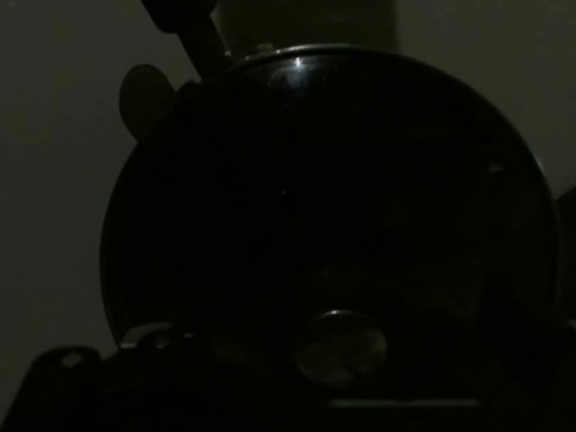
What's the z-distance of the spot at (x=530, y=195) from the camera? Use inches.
Approximately 7.7 in.
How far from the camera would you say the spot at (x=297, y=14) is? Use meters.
It's about 0.296 m away.
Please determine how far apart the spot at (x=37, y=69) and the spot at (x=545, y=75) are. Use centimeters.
It comes to 30.2 cm.
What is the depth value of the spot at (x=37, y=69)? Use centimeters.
About 30.4 cm.
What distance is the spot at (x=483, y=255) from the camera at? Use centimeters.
Close to 20.0 cm.
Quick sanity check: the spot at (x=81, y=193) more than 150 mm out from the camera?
Yes
